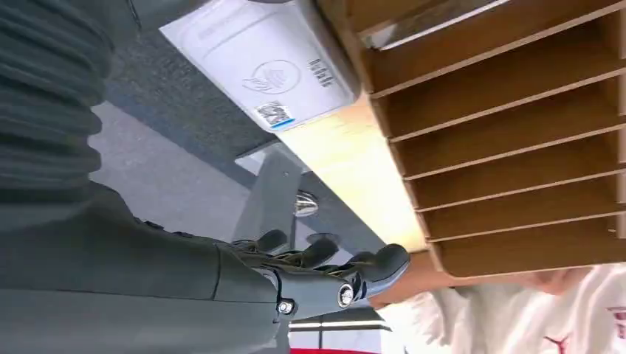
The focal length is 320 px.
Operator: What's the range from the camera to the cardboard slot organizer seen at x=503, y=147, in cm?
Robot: Around 16 centimeters.
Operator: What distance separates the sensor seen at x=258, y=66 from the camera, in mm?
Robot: It's about 201 millimeters away.
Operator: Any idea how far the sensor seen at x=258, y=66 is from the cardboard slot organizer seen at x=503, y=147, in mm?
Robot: Somewhere around 147 millimeters.
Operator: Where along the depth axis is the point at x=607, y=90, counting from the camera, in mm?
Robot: It's about 142 millimeters away.
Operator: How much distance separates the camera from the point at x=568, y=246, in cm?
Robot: Roughly 18 centimeters from the viewpoint.
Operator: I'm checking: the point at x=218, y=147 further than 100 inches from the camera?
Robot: No
